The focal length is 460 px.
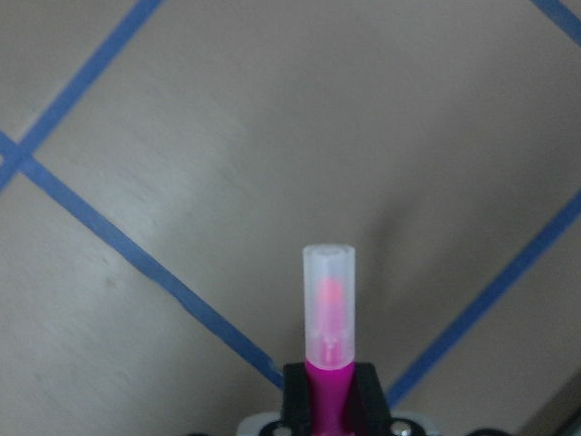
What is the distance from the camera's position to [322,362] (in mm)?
143

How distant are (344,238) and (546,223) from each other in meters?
0.108

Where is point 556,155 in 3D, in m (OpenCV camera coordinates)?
(0.140, -0.033, 0.242)

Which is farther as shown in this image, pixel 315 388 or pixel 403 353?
pixel 403 353

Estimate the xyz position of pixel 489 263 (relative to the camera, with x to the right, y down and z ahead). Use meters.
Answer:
(0.106, 0.024, 0.245)

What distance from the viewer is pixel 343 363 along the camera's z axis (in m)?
0.143

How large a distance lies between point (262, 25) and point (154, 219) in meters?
0.116

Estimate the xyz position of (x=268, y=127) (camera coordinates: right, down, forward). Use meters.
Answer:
(-0.011, -0.047, 0.242)

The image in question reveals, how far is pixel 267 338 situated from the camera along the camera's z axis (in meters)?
0.248

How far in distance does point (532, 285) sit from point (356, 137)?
0.124 m

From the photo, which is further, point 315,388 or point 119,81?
point 119,81

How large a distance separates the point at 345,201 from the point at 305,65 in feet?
0.242

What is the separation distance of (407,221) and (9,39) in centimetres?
22.9

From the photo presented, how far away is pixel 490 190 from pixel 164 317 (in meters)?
0.187

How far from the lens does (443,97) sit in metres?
0.241

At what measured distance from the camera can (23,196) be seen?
0.803ft

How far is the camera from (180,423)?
251 millimetres

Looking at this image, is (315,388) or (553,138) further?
(553,138)

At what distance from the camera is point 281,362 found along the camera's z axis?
24.8 cm

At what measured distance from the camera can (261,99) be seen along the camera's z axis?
242mm

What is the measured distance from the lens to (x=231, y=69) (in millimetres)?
241
